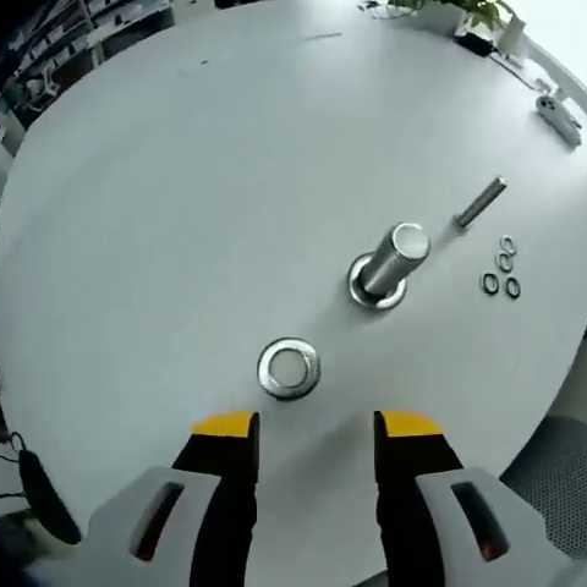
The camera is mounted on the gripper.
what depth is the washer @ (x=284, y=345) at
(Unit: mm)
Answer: About 150 mm from the camera.
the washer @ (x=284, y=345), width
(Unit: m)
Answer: About 0.037 m, judging by the image.
